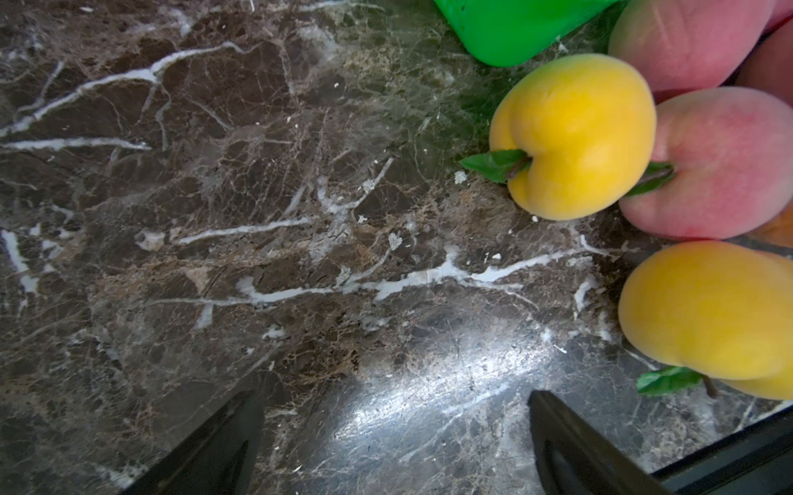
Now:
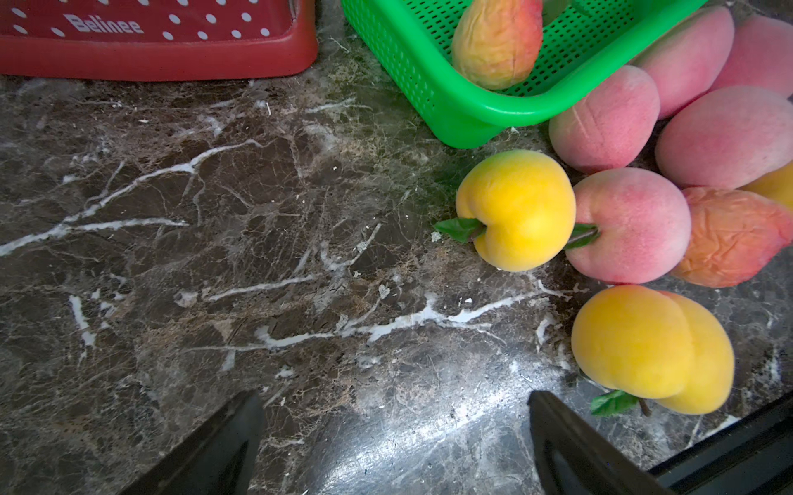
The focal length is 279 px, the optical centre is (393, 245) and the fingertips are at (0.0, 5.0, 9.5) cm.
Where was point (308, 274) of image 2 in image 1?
[302, 216]
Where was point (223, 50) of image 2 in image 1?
out of view
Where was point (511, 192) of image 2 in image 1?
[578, 105]
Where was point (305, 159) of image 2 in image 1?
[298, 72]
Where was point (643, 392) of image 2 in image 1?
[722, 372]
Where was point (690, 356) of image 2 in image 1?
out of view
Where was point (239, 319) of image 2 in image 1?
[217, 268]
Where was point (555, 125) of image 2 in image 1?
[621, 35]
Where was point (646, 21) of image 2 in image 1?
out of view
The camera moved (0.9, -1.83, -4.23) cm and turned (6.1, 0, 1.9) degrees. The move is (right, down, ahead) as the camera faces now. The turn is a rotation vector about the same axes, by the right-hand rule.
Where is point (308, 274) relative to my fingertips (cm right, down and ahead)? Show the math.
In image 1: (302, 216)
Lens distortion: small, but non-square pixels can throw off triangulation
Estimated depth ≈ 22.5 cm
Right of the camera = (x − centre x) × depth ÷ focal length = (308 − 393) × 22.5 ÷ 279 = -6.9 cm
Down from the camera = (y − centre y) × depth ÷ focal length = (274 − 245) × 22.5 ÷ 279 = 2.3 cm
From the fingertips = (right, down, depth) − fingertips = (-6.9, 2.3, 22.5) − (0.0, 5.0, 9.5) = (-6.9, -2.7, 13.0) cm
Between the fingers? no
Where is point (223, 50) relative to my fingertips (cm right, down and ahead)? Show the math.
In image 1: out of view, so can't triangulate
Estimated depth ≈ 21.6 cm
Right of the camera ≈ -13.3 cm
Down from the camera ≈ -14.2 cm
From the fingertips = (right, down, depth) − fingertips = (-13.3, -14.2, 21.6) − (0.0, 5.0, 9.5) = (-13.3, -19.2, 12.1) cm
Between the fingers? no
